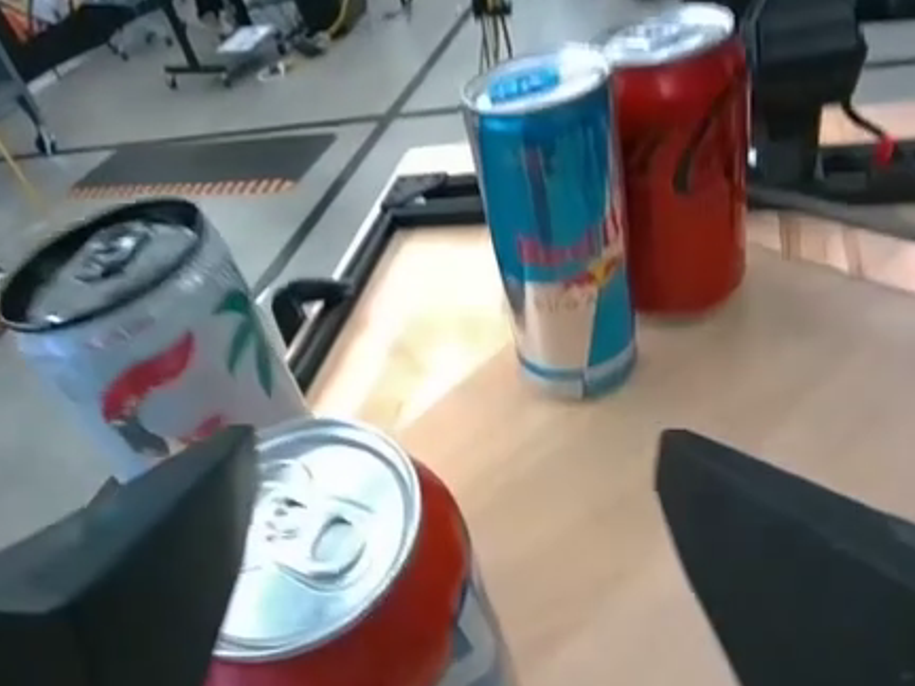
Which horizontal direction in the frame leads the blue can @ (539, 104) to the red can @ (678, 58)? right
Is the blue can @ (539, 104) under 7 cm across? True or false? true
